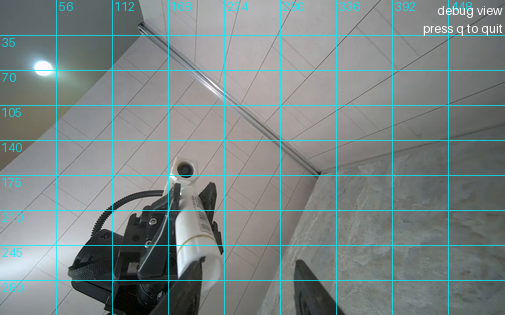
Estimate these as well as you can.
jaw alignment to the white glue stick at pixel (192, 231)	Left by 3.1 cm; up by 0.4 cm
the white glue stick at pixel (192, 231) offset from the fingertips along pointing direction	2.3 cm
